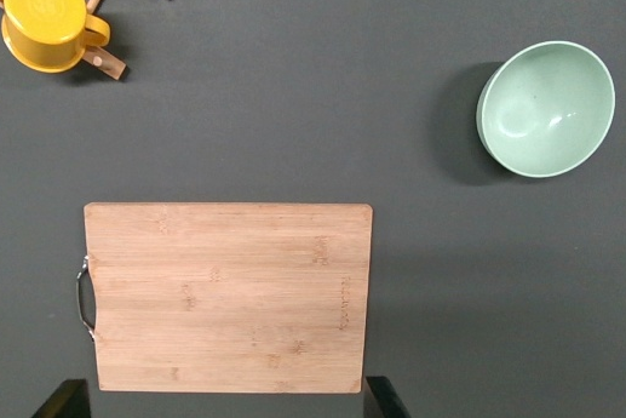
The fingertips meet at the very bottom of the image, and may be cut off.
Is the yellow cup at pixel (x=49, y=26) within a radius of 56 centimetres around the gripper fingertips? Format: JSON Answer: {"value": true}
Please report the left/right offset of the wooden cutting board at pixel (x=223, y=297) from the gripper. (Unit: cm) Format: JSON Positive means right. Answer: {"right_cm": -3.2}
Along the tool's pointing axis, how far past the tip is the wooden cutting board at pixel (x=223, y=297) (cm)? Format: JSON Answer: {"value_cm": 39.7}
